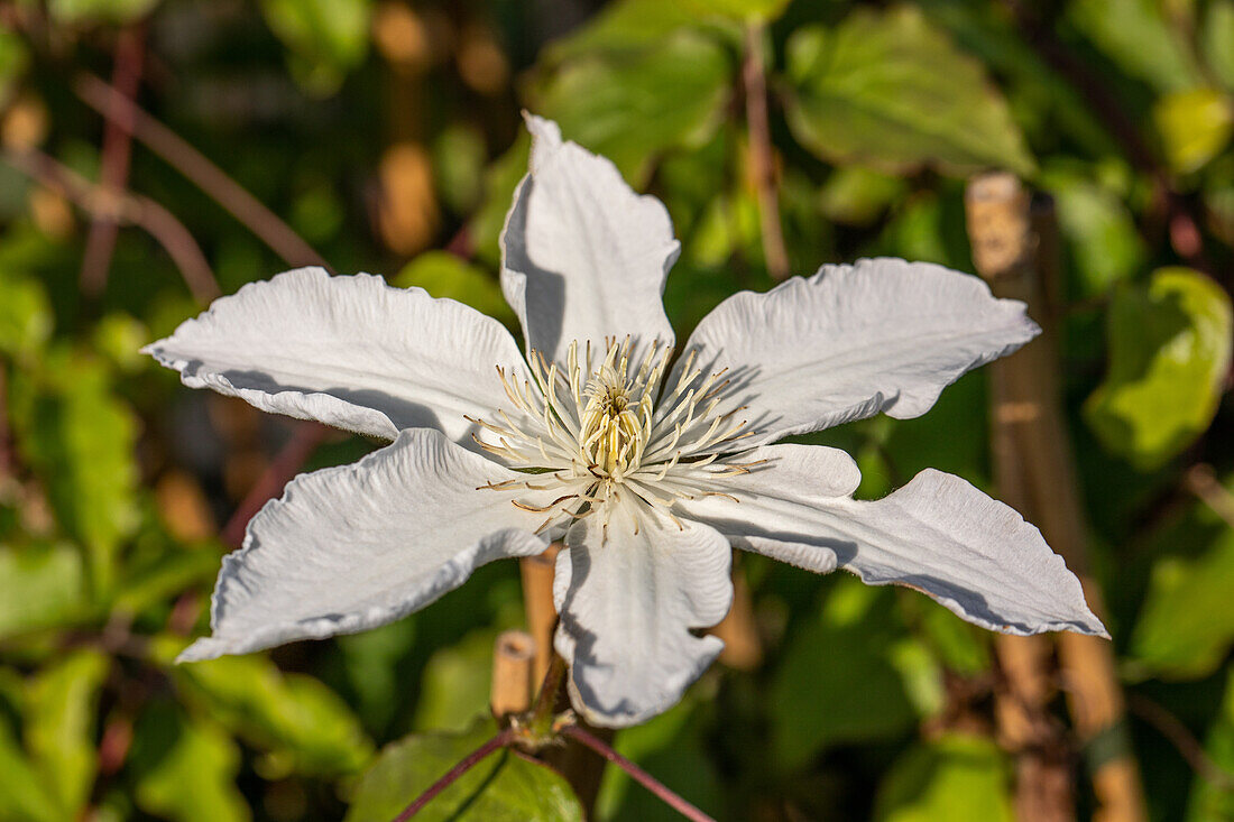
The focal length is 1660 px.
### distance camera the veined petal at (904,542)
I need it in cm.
Around 22.9 centimetres.

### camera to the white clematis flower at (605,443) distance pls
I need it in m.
0.251 metres, roughly.

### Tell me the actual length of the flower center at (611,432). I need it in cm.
It comes to about 4.1 centimetres.

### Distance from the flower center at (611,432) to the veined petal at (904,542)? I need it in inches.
About 1.9 inches, straight-line.

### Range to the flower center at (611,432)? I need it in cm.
25.0 centimetres or so.

